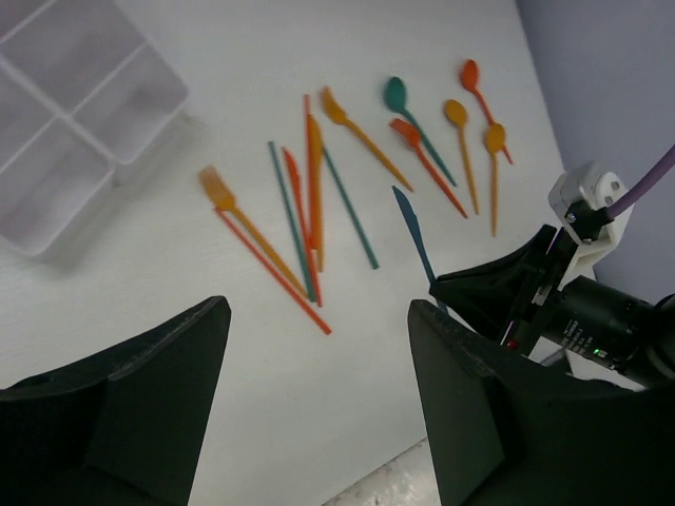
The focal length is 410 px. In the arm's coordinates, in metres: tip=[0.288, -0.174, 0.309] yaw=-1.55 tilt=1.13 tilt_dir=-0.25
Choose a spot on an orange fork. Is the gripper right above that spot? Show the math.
Orange fork: pixel (218, 191)
Where the gripper would land: (183, 322)
Error right in the picture ≈ 0.026 m
Error up in the picture ≈ 0.136 m
Picture right, in the arm's axes = (cos(yaw), sin(yaw)) = (cos(-1.55), sin(-1.55)) = (0.021, -1.000)
Picture up, in the arm's axes = (-sin(yaw), cos(yaw)) = (1.000, 0.021)
Move = error right × picture right + error up × picture up = 0.026 × (0.021, -1.000) + 0.136 × (1.000, 0.021) = (0.137, -0.023) m
Target = tip + move = (0.288, -0.174) + (0.137, -0.023) = (0.425, -0.197) m
Distance to move = √(0.137² + (-0.023)²) = 0.139 m
Lined up (within 0.02 m)? 0.139 ≥ 0.02, so no
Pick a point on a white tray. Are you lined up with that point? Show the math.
White tray: pixel (111, 170)
Where the gripper would land: (183, 322)
Error right in the picture ≈ -0.074 m
Error up in the picture ≈ 0.117 m
Picture right, in the arm's axes = (cos(yaw), sin(yaw)) = (cos(-1.55), sin(-1.55)) = (0.021, -1.000)
Picture up, in the arm's axes = (-sin(yaw), cos(yaw)) = (1.000, 0.021)
Move = error right × picture right + error up × picture up = -0.074 × (0.021, -1.000) + 0.117 × (1.000, 0.021) = (0.115, 0.076) m
Target = tip + move = (0.288, -0.174) + (0.115, 0.076) = (0.403, -0.098) m
Distance to move = √(0.115² + 0.076²) = 0.138 m
Lined up (within 0.02 m)? 0.138 ≥ 0.02, so no
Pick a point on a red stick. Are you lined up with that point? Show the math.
Red stick: pixel (270, 268)
Where the gripper would land: (183, 322)
Error right in the picture ≈ 0.086 m
Error up in the picture ≈ 0.059 m
Picture right, in the arm's axes = (cos(yaw), sin(yaw)) = (cos(-1.55), sin(-1.55)) = (0.021, -1.000)
Picture up, in the arm's axes = (-sin(yaw), cos(yaw)) = (1.000, 0.021)
Move = error right × picture right + error up × picture up = 0.086 × (0.021, -1.000) + 0.059 × (1.000, 0.021) = (0.061, -0.085) m
Target = tip + move = (0.288, -0.174) + (0.061, -0.085) = (0.349, -0.259) m
Distance to move = √(0.061² + (-0.085)²) = 0.105 m
Lined up (within 0.02 m)? 0.105 ≥ 0.02, so no
